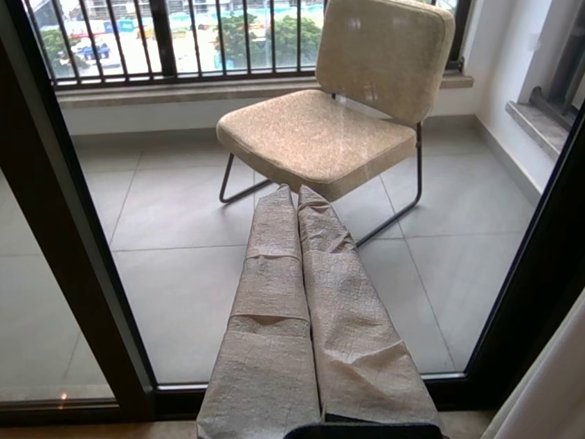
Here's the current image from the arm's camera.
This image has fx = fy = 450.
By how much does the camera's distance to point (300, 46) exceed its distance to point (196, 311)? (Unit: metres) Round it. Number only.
0.6
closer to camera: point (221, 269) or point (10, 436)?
point (10, 436)
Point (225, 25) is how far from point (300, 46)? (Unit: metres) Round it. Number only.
0.3
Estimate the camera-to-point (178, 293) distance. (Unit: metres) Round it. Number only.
1.5
